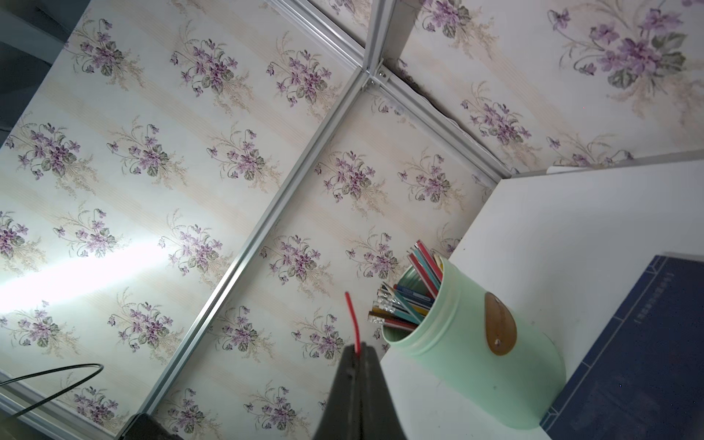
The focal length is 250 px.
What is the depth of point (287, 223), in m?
0.59
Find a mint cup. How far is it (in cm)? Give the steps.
Location: (514, 384)
Opposite edges: (429, 311), (550, 404)
Size in the image = sqrt((550 - 429)^2 + (404 - 311)^2) = 153 px
Physical size: about 15.0 cm
Depth = focal length * physical size / size in the image = 250 * 15.0 / 153 = 24.5 cm
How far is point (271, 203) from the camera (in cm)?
54.8
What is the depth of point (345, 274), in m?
0.61
